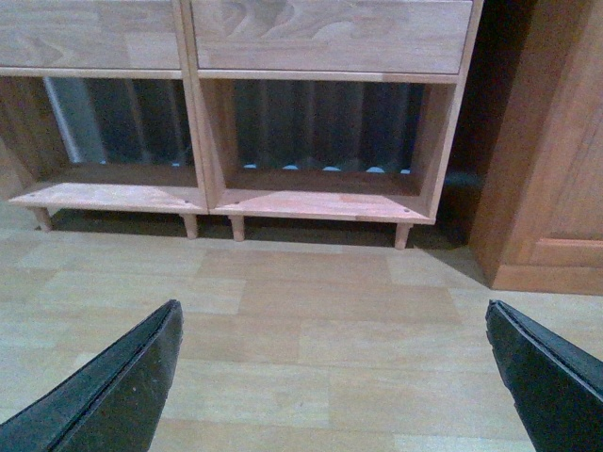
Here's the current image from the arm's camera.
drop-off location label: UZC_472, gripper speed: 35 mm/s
Which object lies further away from the lens, the surface at (543, 342) or the surface at (71, 341)? Tell me briefly.
I think the surface at (71, 341).
The darker brown cabinet at (546, 188) to the surface at (397, 38), how far? Tell me briefly.
~443 mm
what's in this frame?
A light wood floor with pale wooden open-backed units on short legs, a darker brown wooden cabinet on the right, and two dark gripper fingers at the lower edges.
Range to the darker brown cabinet at (546, 188)? Tell me briefly.
That's 782 mm.
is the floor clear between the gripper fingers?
Yes, there's only bare floor between them.
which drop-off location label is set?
The drop-off location label is UZC_472.
